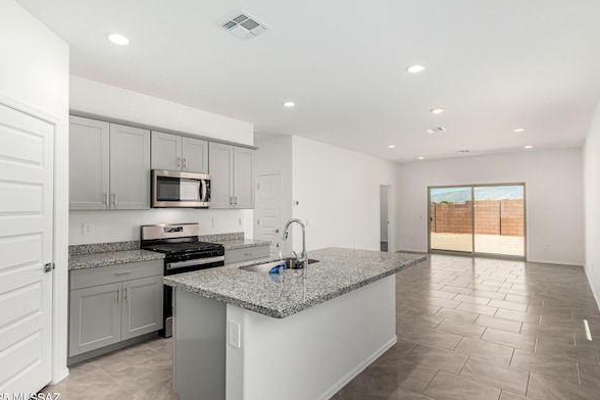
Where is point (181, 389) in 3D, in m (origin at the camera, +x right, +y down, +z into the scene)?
(-0.79, 1.27, 2.21)

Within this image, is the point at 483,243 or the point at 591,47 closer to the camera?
the point at 591,47

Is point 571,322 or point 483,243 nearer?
point 571,322

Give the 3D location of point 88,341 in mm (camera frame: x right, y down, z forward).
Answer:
(-1858, 1240, 2901)

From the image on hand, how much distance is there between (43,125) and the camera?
2408 mm

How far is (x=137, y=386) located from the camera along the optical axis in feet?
8.38

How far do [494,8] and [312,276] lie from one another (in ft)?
7.04

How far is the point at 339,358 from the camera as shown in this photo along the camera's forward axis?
250cm

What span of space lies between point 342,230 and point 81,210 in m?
5.20

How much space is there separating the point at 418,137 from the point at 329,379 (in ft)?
16.3

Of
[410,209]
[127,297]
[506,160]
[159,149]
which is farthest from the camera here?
[410,209]

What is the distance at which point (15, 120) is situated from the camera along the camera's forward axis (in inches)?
84.7

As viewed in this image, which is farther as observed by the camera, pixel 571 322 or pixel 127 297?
pixel 571 322

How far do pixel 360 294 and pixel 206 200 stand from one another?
2331mm

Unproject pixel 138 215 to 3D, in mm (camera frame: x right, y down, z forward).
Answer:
(-1863, 182, 3807)

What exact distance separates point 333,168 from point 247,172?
2731 mm

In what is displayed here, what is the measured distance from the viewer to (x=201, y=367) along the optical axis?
2.07 m

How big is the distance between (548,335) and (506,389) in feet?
5.00

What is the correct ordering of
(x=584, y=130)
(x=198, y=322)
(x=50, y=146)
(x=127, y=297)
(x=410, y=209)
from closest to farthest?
(x=198, y=322) < (x=50, y=146) < (x=127, y=297) < (x=584, y=130) < (x=410, y=209)

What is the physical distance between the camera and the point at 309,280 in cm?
222

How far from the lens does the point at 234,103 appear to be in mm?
4187

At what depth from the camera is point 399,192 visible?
10071mm

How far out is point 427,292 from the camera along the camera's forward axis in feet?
17.1
